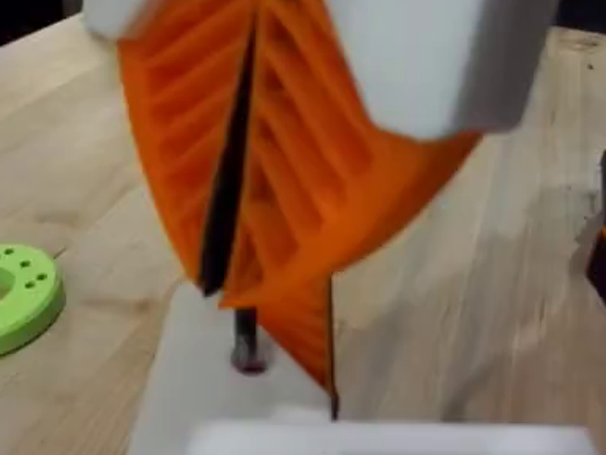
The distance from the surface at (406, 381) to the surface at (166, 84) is two hundred sixty-three millimetres.
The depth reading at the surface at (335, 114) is one hundred nine millimetres.
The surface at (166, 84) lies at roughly one hundred thirty-five millimetres from the camera.
